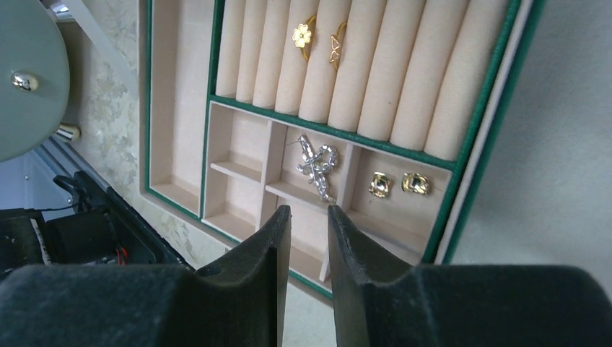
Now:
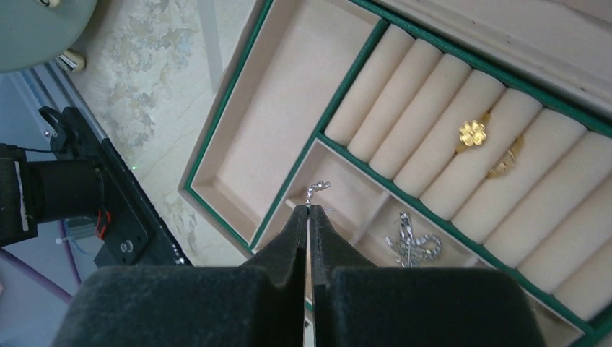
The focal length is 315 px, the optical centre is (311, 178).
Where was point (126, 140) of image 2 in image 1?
[122, 182]
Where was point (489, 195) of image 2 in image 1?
[341, 84]
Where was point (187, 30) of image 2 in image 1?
[135, 70]
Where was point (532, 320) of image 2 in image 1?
on the gripper
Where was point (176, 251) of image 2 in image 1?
[181, 263]
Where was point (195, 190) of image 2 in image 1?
[155, 190]
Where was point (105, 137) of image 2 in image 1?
[108, 186]
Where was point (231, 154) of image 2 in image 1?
[175, 150]
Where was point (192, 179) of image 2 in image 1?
[148, 181]
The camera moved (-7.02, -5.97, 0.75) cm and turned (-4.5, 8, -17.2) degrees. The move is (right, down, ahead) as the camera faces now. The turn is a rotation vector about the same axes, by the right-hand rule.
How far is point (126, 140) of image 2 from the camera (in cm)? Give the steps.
Same point in image 1: (122, 182)
Lens distortion: small
Corrected for the turn = (122, 182) rotated by (4.5, -8, 17.2) degrees = (67, 87)
Disparity in x = 67 - 126 = -59 px
Pixels from centre = 67 - 311 = -244 px
Depth = (focal length * move right - pixels from centre * move ahead) / disparity = (315 * (-7.02) - (-244) * 0.75) / (-59) = (-2211.3 - (-183)) / (-59) = -2028.3 / (-59) = 34.4 cm
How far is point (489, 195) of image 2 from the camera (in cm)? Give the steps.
Same point in image 1: (341, 84)
Lens distortion: small
Corrected for the turn = (341, 84) rotated by (4.5, -8, 17.2) degrees = (328, 65)
Disparity in x = 328 - 489 = -161 px
Pixels from centre = 328 - 311 = 17 px
Depth = (focal length * move right - pixels from centre * move ahead) / disparity = (315 * (-7.02) - 17 * 0.75) / (-161) = (-2211.3 - 12.75) / (-161) = -2224.05 / (-161) = 13.8 cm
